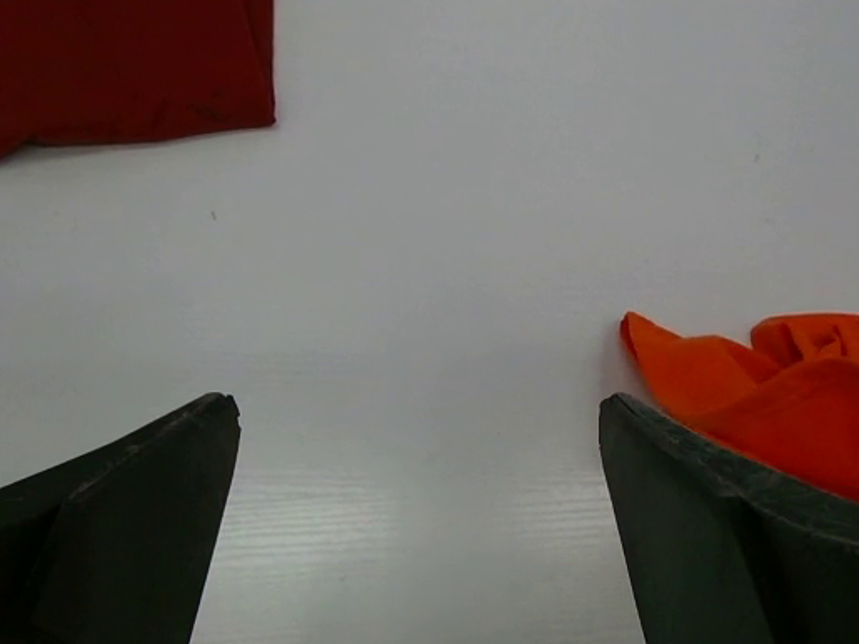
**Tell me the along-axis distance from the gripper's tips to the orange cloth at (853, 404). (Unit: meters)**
around 0.106 meters

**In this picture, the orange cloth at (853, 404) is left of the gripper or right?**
right

